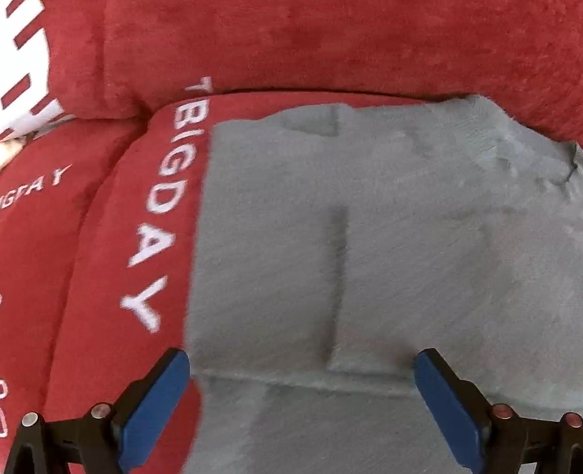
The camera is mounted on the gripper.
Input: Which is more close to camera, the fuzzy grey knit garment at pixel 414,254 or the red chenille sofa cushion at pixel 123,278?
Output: the fuzzy grey knit garment
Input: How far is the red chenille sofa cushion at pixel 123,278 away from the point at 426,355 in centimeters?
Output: about 18.6 cm
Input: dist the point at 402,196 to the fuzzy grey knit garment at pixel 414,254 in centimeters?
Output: about 3.6 cm
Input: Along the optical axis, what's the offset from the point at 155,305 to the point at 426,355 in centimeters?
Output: about -6.3 cm
